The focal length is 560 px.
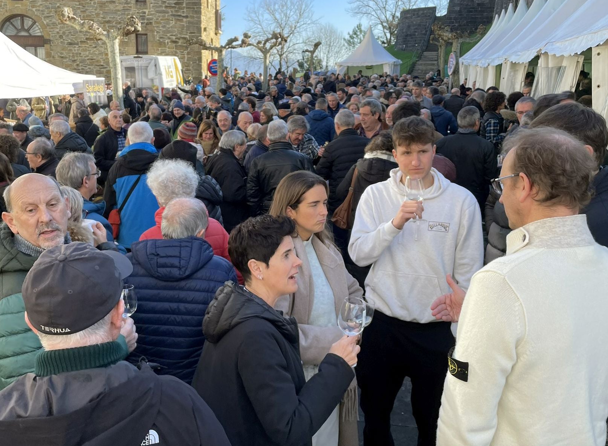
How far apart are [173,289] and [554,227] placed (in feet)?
5.33

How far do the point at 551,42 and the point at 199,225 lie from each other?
6.51m

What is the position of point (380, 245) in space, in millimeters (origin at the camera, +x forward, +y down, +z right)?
(2726, 111, 375)

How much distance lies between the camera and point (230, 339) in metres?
1.89

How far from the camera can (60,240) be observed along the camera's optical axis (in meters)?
2.84

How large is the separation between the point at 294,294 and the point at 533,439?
4.01ft

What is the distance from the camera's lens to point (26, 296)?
1.39 metres

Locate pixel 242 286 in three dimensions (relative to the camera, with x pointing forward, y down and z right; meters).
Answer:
(2.09, 0.24, -0.23)

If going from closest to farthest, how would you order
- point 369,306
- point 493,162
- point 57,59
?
point 369,306, point 493,162, point 57,59

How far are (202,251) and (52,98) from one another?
760 inches

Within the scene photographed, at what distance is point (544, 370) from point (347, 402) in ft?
3.75

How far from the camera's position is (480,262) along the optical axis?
2775 millimetres

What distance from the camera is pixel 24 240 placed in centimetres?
262

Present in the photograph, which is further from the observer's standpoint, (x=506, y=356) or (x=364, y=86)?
(x=364, y=86)

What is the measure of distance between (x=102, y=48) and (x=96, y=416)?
32809mm

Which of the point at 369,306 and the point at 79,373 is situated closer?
the point at 79,373

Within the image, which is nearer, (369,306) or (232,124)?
(369,306)

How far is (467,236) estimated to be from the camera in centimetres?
279

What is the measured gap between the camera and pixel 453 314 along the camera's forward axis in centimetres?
246

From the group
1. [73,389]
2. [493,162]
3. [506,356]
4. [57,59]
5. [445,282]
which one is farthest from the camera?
[57,59]

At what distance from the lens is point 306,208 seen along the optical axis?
108 inches

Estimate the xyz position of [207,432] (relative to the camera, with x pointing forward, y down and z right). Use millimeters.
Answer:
(1385, 526, -242)

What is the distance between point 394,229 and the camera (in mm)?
2625
